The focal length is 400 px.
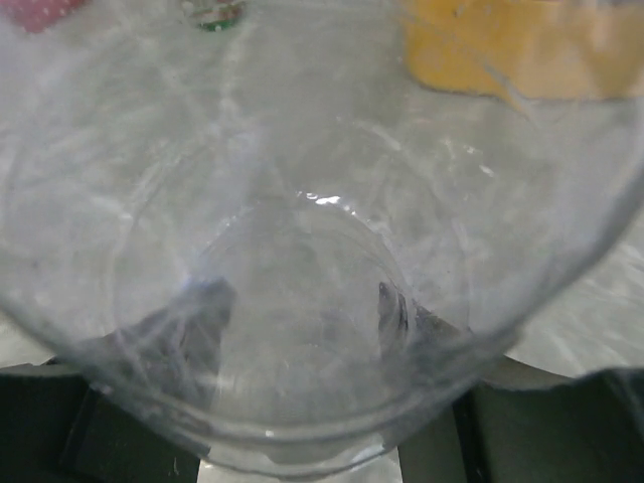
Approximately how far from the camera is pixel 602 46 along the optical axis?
1.431ft

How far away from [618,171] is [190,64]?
466mm

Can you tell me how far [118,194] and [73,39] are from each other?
0.20 metres

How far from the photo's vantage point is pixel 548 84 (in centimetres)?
43.0

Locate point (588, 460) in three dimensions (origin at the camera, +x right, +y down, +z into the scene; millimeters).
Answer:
(31, 25, 45)

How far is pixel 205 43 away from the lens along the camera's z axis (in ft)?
1.42

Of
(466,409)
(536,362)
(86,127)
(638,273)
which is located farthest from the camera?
(86,127)

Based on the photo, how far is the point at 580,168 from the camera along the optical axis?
40.9 cm

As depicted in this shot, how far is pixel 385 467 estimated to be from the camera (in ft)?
0.88

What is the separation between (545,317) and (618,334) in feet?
0.20

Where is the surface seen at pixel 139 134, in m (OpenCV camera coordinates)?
(-0.180, -0.109, 0.388)

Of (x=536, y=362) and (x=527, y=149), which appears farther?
(x=527, y=149)

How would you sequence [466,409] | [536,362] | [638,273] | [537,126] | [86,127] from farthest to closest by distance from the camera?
[537,126], [86,127], [638,273], [536,362], [466,409]

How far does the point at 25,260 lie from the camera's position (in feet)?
1.08

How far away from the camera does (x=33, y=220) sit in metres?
0.35

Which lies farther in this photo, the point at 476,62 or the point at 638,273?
the point at 476,62

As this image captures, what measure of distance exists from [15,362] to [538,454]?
13.36 inches

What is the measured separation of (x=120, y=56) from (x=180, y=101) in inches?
3.65

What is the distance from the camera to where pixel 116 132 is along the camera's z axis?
0.39m

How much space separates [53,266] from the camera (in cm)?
33.2

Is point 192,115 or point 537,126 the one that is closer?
point 192,115

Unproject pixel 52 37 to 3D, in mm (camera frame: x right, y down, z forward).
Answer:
(-283, -218, 411)

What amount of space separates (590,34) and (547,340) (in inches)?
14.05
